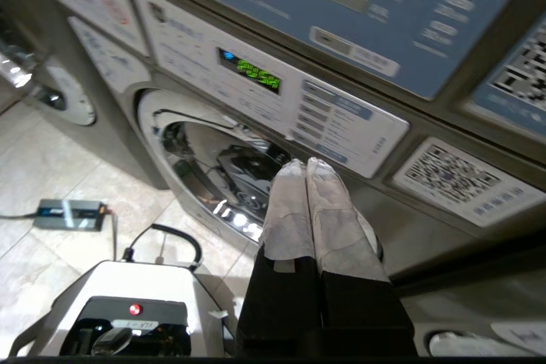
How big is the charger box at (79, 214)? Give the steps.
Actual span ≈ 22.6 cm
Opposite edges: (36, 213), (103, 216)
Apparent span = sqrt((103 - 36)^2 + (216 - 213)^2) = 67 px
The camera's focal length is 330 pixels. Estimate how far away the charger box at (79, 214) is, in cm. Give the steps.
Depth = focal length * actual span / apparent span = 330 * 22.6 / 67 = 111.3 cm
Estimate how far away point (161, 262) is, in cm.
114.0
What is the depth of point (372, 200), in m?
0.39
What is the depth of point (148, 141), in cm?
71.9
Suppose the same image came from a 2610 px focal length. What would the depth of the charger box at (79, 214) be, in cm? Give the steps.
Depth = focal length * actual span / apparent span = 2610 * 22.6 / 67 = 880.4 cm
